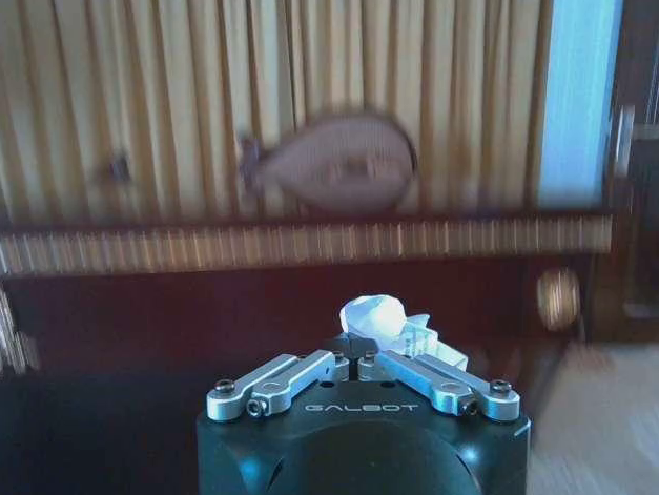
Input: which one is more distant pixel (514, 41) or pixel (291, 157)
Output: Pixel (514, 41).
Input: What's the range from the camera to pixel (207, 109) (cm)? Roughly is fine. Write numbers in words.
Output: Two hundred thirty centimetres.
Input: Tell me how far into the scene pixel (498, 36) sits, measured from the camera. I need it in cm. Roughly is fine. Write numbers in words.
Output: Two hundred forty centimetres.
Input: How far does pixel (437, 166) lie from the point of view of this shot (cm)? Roughly is fine. Write numbers in words.
Output: Two hundred fifty centimetres.
Input: Give the depth of pixel (45, 33) relative to the camera. I need it in cm. Roughly is fine. Write numbers in words.
Output: Two hundred fourteen centimetres.
Input: Find the distance between pixel (437, 166) and pixel (45, 33). I need it in cm. Roughly is fine. Write numbers in words.
Output: Two hundred twenty-seven centimetres.
Input: What's the camera's distance to pixel (40, 198) (cm)? Roughly is fine. Write numbers in words.
Output: Two hundred thirty-two centimetres.
